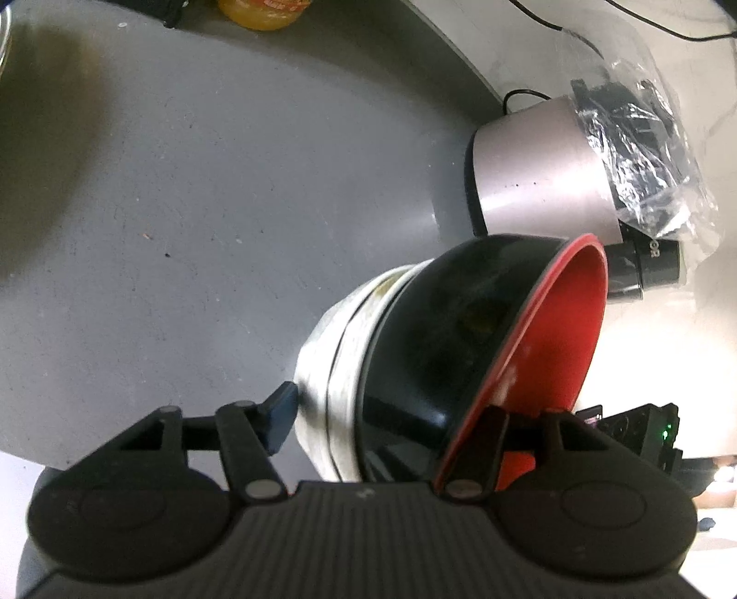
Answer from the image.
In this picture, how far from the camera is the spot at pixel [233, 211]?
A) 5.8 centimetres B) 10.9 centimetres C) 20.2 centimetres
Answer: C)
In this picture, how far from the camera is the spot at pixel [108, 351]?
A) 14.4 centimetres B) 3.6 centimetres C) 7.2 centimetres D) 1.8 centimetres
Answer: A)
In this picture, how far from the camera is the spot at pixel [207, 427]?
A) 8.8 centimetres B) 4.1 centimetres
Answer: A)
